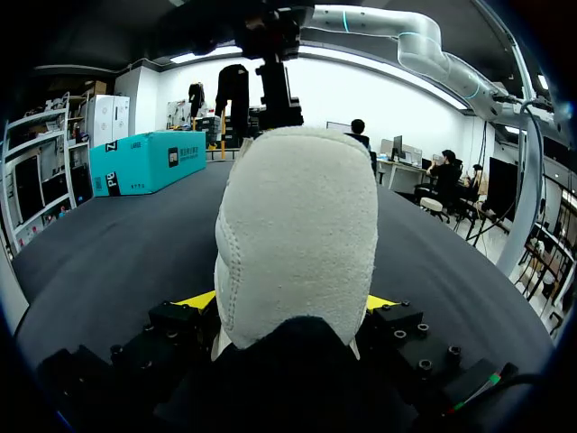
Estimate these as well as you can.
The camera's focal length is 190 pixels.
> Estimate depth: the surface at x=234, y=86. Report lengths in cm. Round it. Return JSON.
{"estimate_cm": 173}
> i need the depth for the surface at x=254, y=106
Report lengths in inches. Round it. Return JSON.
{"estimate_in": 100}
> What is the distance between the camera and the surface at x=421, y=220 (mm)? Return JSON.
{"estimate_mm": 322}
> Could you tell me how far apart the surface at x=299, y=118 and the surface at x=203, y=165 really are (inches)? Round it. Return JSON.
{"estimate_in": 26}
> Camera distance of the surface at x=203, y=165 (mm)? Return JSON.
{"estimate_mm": 704}
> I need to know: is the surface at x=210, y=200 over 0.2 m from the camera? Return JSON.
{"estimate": true}
